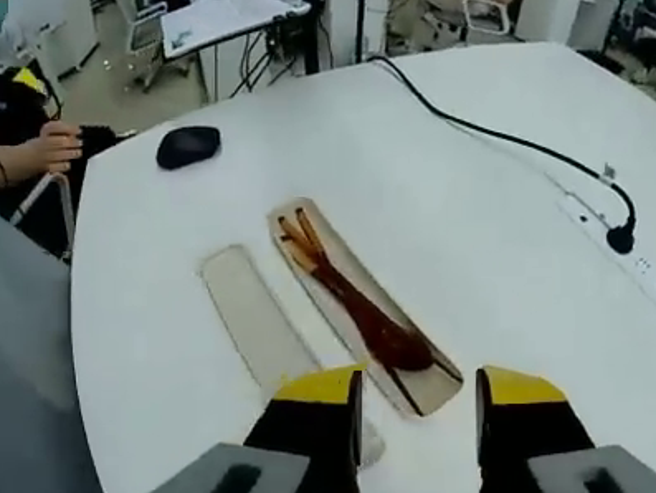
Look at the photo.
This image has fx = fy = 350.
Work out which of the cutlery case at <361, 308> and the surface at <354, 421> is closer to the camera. The surface at <354, 421>.
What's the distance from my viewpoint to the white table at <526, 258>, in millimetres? 309 mm.
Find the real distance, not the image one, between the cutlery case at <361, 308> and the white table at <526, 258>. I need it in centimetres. 17.5 cm.
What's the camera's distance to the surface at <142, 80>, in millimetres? 2439 mm.
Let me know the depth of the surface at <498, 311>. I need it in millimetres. 279 mm.
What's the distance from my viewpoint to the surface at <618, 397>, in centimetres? 20.5 cm.
